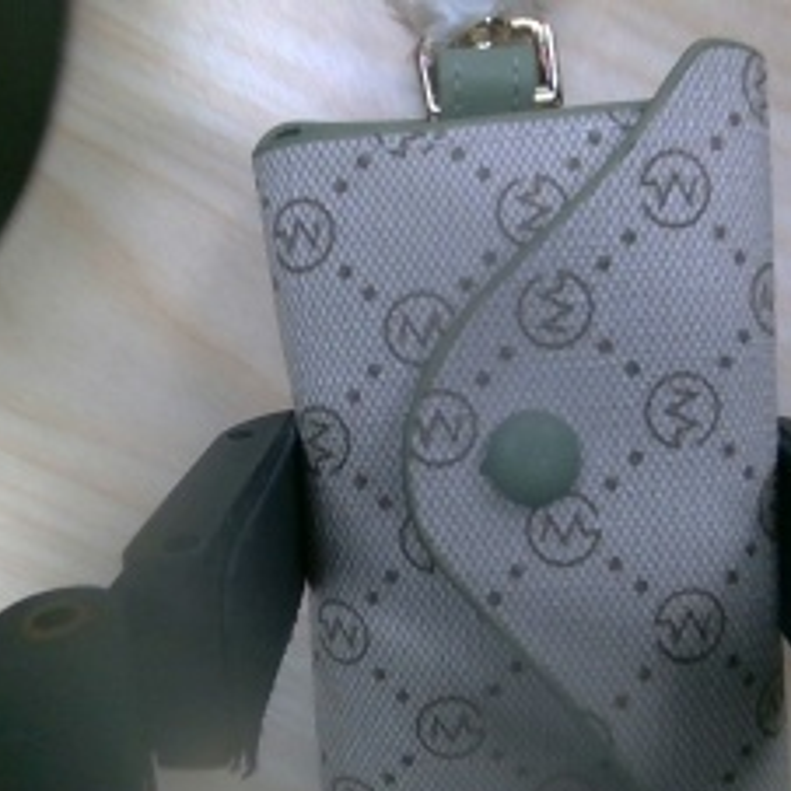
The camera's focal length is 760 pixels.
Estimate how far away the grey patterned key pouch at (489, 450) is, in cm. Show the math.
Real size ≈ 5.0 cm
Opposite edges: (309, 457), (775, 439)
Size in the image = √((775 - 309)² + (457 - 439)²) = 466 px
Distance from the camera = focal length · real size / size in the image = 760 · 5.0 / 466 = 8.2 cm
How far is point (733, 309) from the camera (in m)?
0.08
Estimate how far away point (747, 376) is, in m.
0.08
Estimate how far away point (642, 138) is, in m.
0.07
